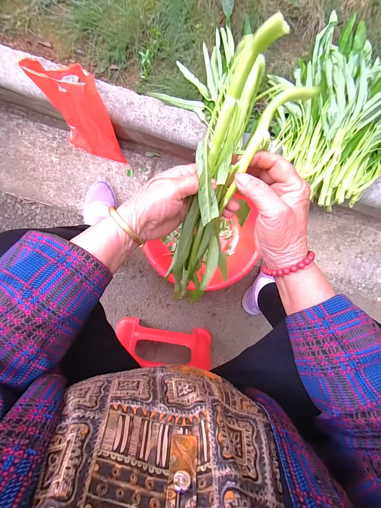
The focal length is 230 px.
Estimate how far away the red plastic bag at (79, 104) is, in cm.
59.4
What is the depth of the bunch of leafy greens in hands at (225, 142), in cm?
28.6
